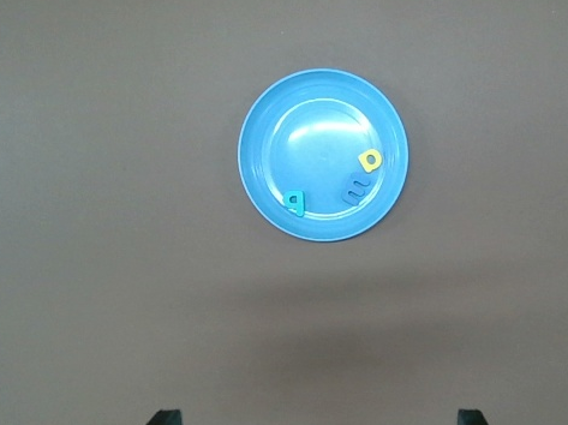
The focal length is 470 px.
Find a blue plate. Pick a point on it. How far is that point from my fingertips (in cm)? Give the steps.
Where the fingertips would meet: pixel (321, 420), depth ~ 16.4 cm
Blue plate: pixel (311, 125), depth ~ 55.0 cm
Ahead = object depth - fingertip depth = 55.0 - 16.4 = 38.6 cm
Right of the fingertips ~ -3.6 cm
Down from the fingertips ~ -20.3 cm
Distance = sqrt(ahead**2 + right**2 + down**2) = sqrt(38.6**2 + (-3.6)**2 + (-20.3)**2) = 43.8 cm
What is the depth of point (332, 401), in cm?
60.8
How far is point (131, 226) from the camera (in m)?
0.576
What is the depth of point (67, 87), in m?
0.552
